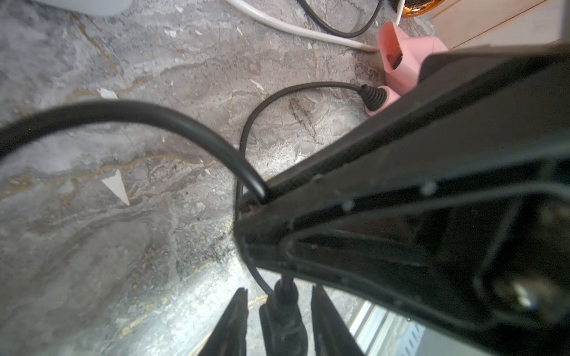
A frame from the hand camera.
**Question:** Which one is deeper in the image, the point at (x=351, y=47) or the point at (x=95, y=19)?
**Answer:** The point at (x=351, y=47)

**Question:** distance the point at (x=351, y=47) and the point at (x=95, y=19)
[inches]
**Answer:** ~9.3 inches

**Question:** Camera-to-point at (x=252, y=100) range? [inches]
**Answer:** ~6.5 inches

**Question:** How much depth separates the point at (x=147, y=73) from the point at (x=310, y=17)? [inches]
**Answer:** ~3.0 inches

